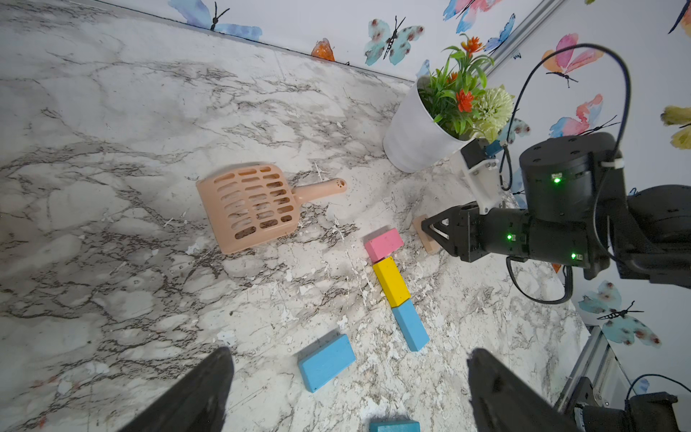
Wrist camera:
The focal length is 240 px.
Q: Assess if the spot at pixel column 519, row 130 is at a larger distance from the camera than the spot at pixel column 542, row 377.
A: yes
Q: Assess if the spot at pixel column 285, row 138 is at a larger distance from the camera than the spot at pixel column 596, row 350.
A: no
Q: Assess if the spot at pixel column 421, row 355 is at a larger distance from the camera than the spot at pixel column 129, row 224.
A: yes
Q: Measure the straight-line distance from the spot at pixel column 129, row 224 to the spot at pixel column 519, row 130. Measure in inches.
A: roughly 35.8 in
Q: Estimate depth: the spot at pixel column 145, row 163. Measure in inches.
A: roughly 10.1 in
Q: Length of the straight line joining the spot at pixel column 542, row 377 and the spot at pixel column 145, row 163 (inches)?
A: roughly 27.1 in
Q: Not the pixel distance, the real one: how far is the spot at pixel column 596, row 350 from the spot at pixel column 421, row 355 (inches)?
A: roughly 23.0 in
